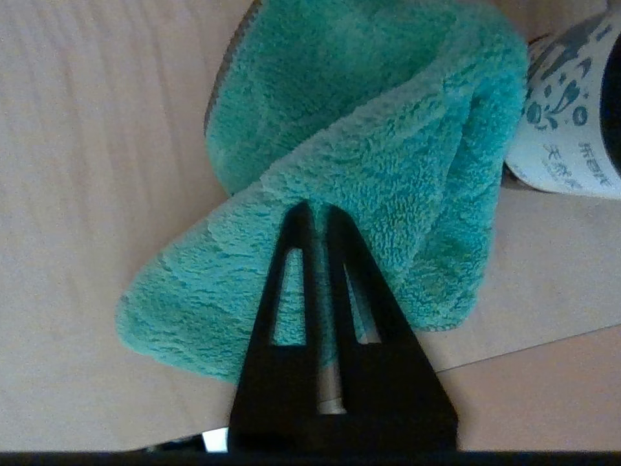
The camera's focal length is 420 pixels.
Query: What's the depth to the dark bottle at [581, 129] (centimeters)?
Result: about 12.3 centimeters
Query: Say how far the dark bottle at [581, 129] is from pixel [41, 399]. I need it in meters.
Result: about 0.261 meters
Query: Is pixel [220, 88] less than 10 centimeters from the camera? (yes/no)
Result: no
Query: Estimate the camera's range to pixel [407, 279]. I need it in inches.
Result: about 7.3 inches
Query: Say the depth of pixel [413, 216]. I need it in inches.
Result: about 5.8 inches
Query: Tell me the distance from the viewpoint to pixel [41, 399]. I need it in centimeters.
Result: about 20.8 centimeters
